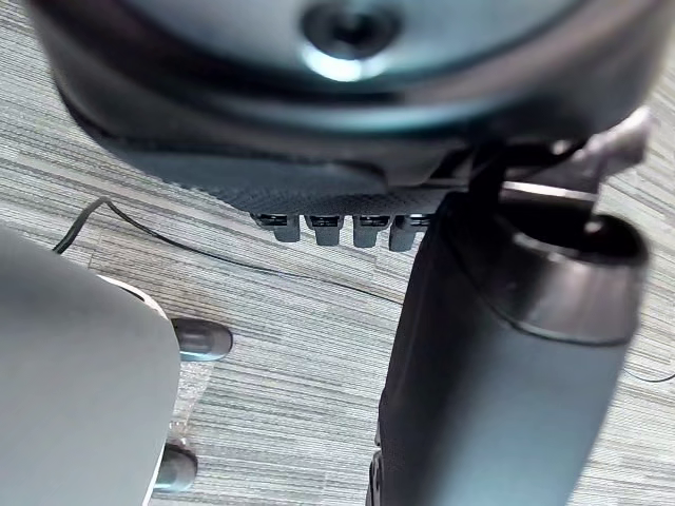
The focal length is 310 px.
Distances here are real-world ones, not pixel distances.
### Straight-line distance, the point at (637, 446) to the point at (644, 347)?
28.1 centimeters.

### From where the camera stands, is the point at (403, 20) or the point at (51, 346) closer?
The point at (403, 20).

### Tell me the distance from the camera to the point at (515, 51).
4.4 centimeters.

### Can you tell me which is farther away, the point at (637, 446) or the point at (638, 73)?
The point at (637, 446).

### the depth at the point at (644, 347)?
91.3 centimeters.

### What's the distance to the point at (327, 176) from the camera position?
6.3 centimeters.

